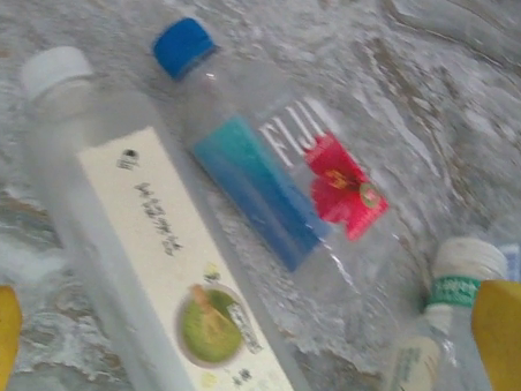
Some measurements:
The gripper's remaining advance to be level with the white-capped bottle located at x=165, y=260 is 0.065 metres.
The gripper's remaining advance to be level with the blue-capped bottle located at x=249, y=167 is 0.122 metres.
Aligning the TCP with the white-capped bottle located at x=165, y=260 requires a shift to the left.
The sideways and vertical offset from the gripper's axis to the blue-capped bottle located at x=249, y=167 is 0.003 metres right and 0.035 metres down.
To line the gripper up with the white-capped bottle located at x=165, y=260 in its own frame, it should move 0.029 metres left and 0.043 metres down.
